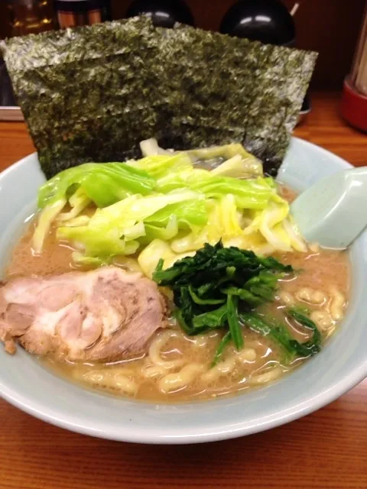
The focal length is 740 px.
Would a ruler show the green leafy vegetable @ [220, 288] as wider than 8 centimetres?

No.

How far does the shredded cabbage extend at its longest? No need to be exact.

Around 14 centimetres long.

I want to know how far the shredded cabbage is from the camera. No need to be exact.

That's 40 centimetres.

